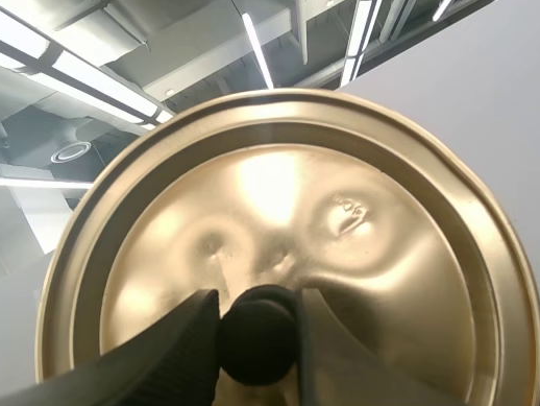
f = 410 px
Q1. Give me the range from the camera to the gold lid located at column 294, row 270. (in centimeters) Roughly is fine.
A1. 14

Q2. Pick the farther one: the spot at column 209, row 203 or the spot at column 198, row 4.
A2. spot at column 198, row 4

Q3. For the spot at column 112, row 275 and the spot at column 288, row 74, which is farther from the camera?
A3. spot at column 288, row 74

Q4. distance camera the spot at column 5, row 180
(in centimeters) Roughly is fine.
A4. 306

